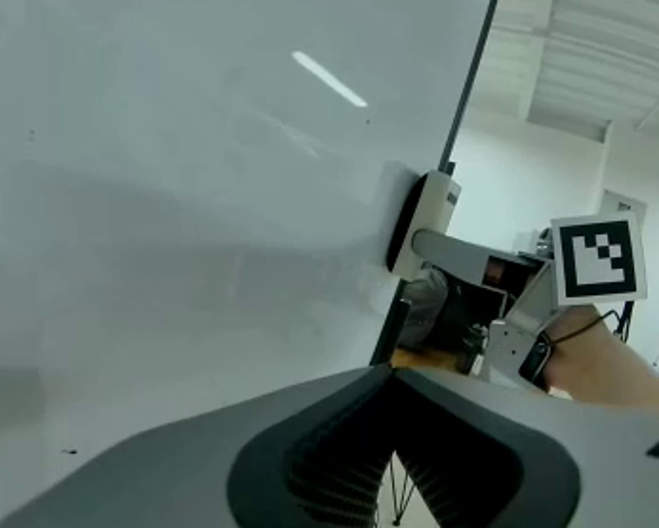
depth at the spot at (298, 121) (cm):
15.9
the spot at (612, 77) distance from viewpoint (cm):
132.3
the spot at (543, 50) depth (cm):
151.8
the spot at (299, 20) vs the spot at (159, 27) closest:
spot at (159, 27)
